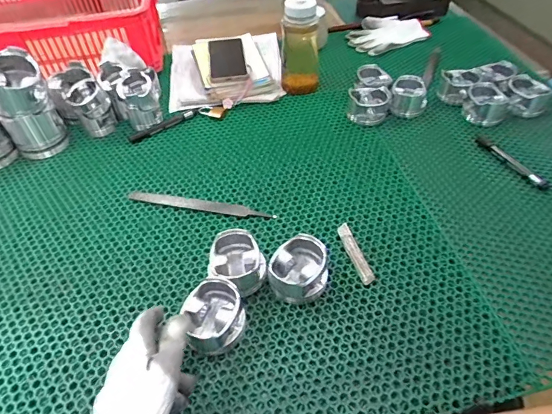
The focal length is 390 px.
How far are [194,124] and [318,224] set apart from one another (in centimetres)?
34.7

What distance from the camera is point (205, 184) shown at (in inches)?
25.61

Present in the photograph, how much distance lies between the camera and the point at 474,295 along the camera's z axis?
1.604ft

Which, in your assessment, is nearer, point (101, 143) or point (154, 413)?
point (154, 413)

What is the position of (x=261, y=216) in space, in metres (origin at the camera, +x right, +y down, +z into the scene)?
(-0.021, 0.014, 0.597)

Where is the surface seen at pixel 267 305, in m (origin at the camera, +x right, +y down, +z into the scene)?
(-0.010, 0.124, 0.496)

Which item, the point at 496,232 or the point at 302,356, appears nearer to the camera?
the point at 302,356

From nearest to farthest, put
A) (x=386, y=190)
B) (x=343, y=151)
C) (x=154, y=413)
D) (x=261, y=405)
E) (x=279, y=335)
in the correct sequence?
(x=154, y=413)
(x=261, y=405)
(x=279, y=335)
(x=386, y=190)
(x=343, y=151)

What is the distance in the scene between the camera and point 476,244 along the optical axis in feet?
1.770

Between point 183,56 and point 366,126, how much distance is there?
1.541 feet

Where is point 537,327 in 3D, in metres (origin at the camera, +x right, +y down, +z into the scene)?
(0.305, 0.141, 0.460)

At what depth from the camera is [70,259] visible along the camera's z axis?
556 millimetres

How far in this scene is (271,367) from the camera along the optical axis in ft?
1.457

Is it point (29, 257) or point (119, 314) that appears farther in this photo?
point (29, 257)

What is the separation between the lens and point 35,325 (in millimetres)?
488

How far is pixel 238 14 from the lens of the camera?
1105mm

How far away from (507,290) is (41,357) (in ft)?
1.864

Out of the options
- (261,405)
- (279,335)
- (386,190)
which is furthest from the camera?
(386,190)

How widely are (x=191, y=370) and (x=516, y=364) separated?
35.9 centimetres

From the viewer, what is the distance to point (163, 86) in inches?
35.49

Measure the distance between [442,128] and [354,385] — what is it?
49.0 centimetres

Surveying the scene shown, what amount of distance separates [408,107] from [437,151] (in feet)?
0.378

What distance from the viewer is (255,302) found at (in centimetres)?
49.7
